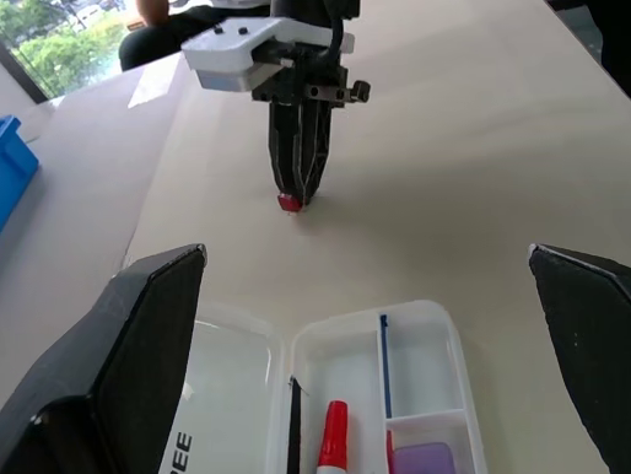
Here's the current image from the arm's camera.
estimated depth of point column 93, row 156: 57.5 cm.
deeper of point column 447, row 426 and point column 289, row 155: Point column 289, row 155.
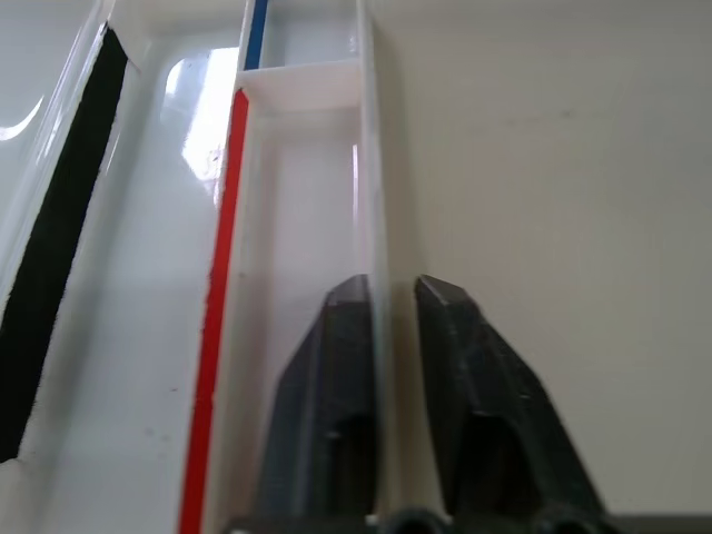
estimated depth of point column 203, row 333: 9.7 cm.
deeper of point column 124, row 134 and point column 52, row 170: Point column 124, row 134.
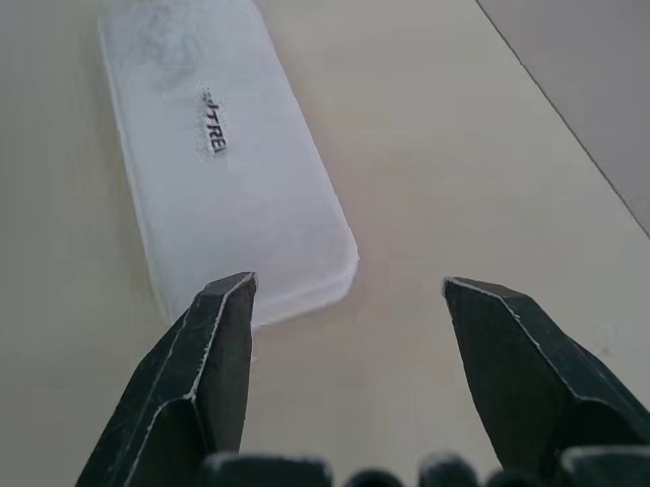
estimated depth of point column 179, row 398: 5.8 cm.
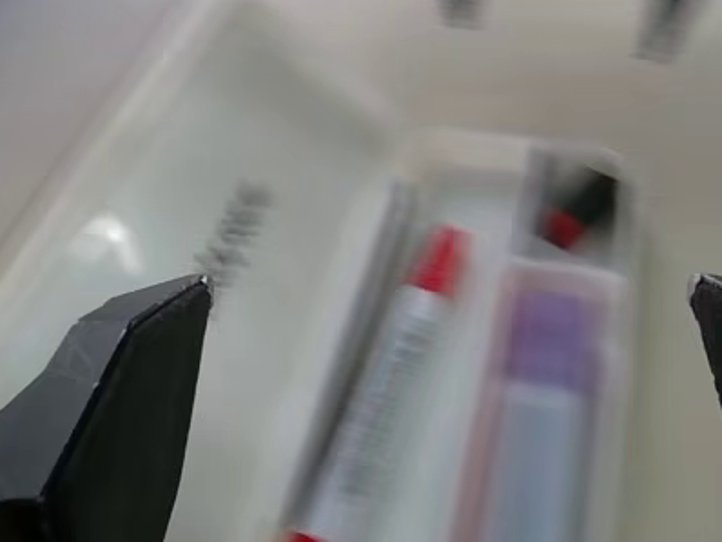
estimated depth of point column 418, row 481: 20.6 cm.
